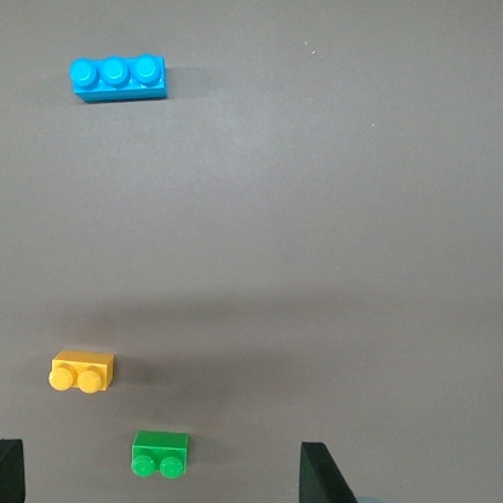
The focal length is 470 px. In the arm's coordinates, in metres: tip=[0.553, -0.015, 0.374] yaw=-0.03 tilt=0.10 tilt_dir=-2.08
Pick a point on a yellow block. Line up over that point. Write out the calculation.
Yellow block: at (84, 370)
Where the gripper would land: (199, 272)
Error right in the picture ≈ -0.127 m
Error up in the picture ≈ -0.100 m
Picture right, in the arm's axes = (cos(yaw), sin(yaw)) = (cos(-0.03), sin(-0.03)) = (1.000, -0.030)
Picture up, in the arm's axes = (-sin(yaw), cos(yaw)) = (0.030, 1.000)
Move = error right × picture right + error up × picture up = -0.127 × (1.000, -0.030) + (-0.100) × (0.030, 1.000) = (-0.130, -0.096) m
Goal = tip + move = (0.553, -0.015) + (-0.130, -0.096) = (0.423, -0.111) m
Distance to move = √((-0.130)² + (-0.096)²) = 0.162 m
Lined up before the move (within 0.02 m)? 0.162 ≥ 0.02, so no
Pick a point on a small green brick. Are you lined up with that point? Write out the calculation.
Small green brick: at (156, 451)
Where the gripper would land: (199, 272)
Error right in the picture ≈ -0.050 m
Error up in the picture ≈ -0.199 m
Picture right, in the arm's axes = (cos(yaw), sin(yaw)) = (cos(-0.03), sin(-0.03)) = (1.000, -0.030)
Picture up, in the arm's axes = (-sin(yaw), cos(yaw)) = (0.030, 1.000)
Move = error right × picture right + error up × picture up = -0.050 × (1.000, -0.030) + (-0.199) × (0.030, 1.000) = (-0.056, -0.198) m
Goal = tip + move = (0.553, -0.015) + (-0.056, -0.198) = (0.497, -0.213) m
Distance to move = √((-0.056)² + (-0.198)²) = 0.206 m
Lined up (within 0.02 m)? 0.206 ≥ 0.02, so no
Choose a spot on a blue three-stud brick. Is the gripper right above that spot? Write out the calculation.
Blue three-stud brick: at (113, 79)
Where the gripper would land: (199, 272)
Error right in the picture ≈ -0.080 m
Error up in the picture ≈ 0.202 m
Picture right, in the arm's axes = (cos(yaw), sin(yaw)) = (cos(-0.03), sin(-0.03)) = (1.000, -0.030)
Picture up, in the arm's axes = (-sin(yaw), cos(yaw)) = (0.030, 1.000)
Move = error right × picture right + error up × picture up = -0.080 × (1.000, -0.030) + 0.202 × (0.030, 1.000) = (-0.074, 0.204) m
Goal = tip + move = (0.553, -0.015) + (-0.074, 0.204) = (0.479, 0.189) m
Distance to move = √((-0.074)² + 0.204²) = 0.217 m
Lined up (within 0.02 m)? 0.217 ≥ 0.02, so no
